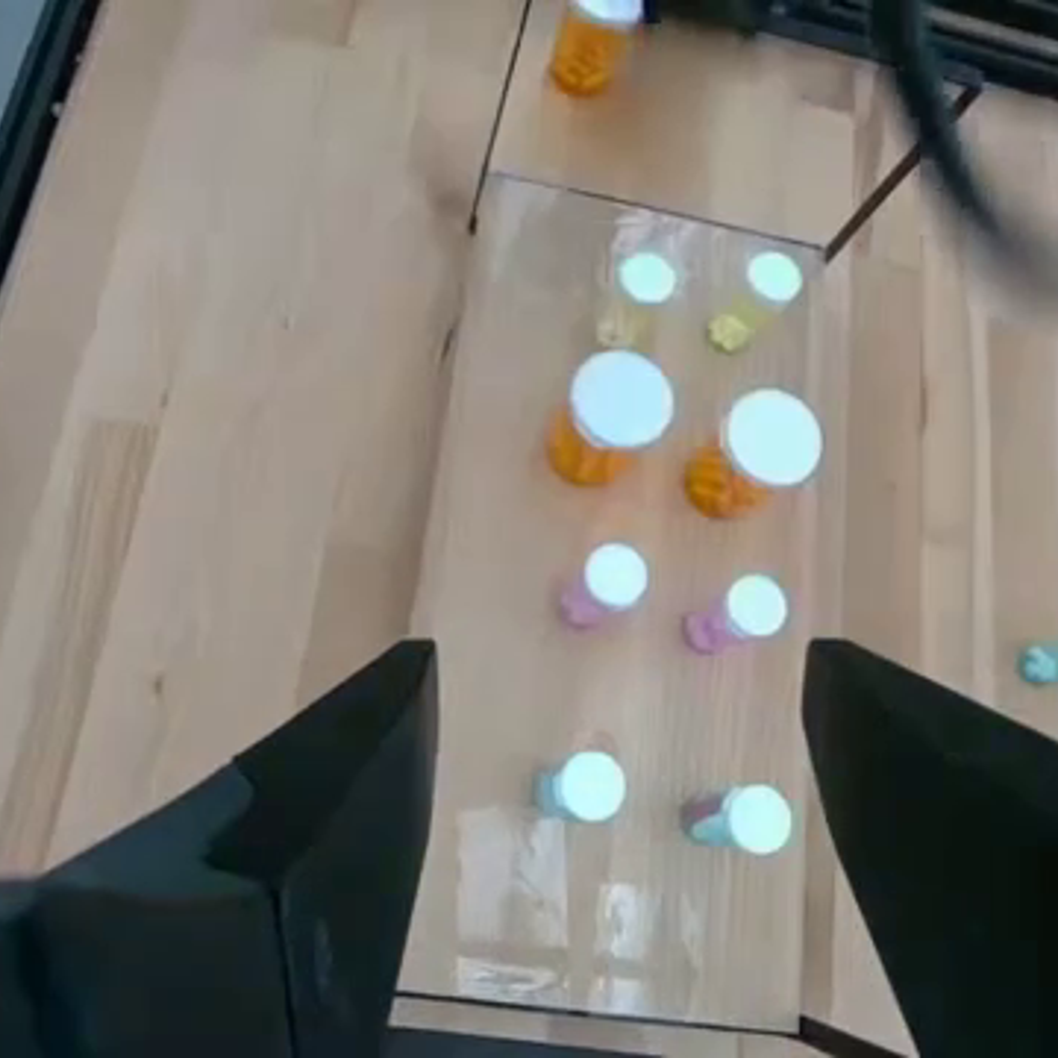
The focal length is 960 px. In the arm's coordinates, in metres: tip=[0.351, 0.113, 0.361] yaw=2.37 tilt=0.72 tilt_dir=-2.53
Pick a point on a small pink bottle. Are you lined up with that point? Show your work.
Small pink bottle: pixel (745, 618)
Going straight down, the gripper lands at: (409, 819)
Gap right in the image ≈ 0.129 m
Gap up in the image ≈ 0.077 m
Image right, in the arm's axes = (cos(yaw), sin(yaw)) = (cos(2.37), sin(2.37)) = (-0.717, 0.697)
Image up, in the arm's axes = (-sin(yaw), cos(yaw)) = (-0.697, -0.717)
Move = gap right · image right + gap up · image up = 0.129 · (-0.717, 0.697) + 0.077 · (-0.697, -0.717) = (-0.146, 0.035) m
Target = tip + move = (0.351, 0.113) + (-0.146, 0.035) = (0.205, 0.148) m
Length of the move = √((-0.146)² + 0.035²) = 0.150 m
Lined up (within 0.02 m)? 0.150 ≥ 0.02, so no
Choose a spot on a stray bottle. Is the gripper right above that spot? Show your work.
Stray bottle: pixel (739, 818)
Going straight down, the gripper lands at: (409, 819)
Gap right in the image ≈ 0.122 m
Gap up in the image ≈ -0.002 m
Image right, in the arm's axes = (cos(yaw), sin(yaw)) = (cos(2.37), sin(2.37)) = (-0.717, 0.697)
Image up, in the arm's axes = (-sin(yaw), cos(yaw)) = (-0.697, -0.717)
Move = gap right · image right + gap up · image up = 0.122 · (-0.717, 0.697) + (-0.002) · (-0.697, -0.717) = (-0.086, 0.086) m
Target = tip + move = (0.351, 0.113) + (-0.086, 0.086) = (0.265, 0.199) m
Length of the move = √((-0.086)² + 0.086²) = 0.122 m
Lined up (within 0.02 m)? 0.122 ≥ 0.02, so no
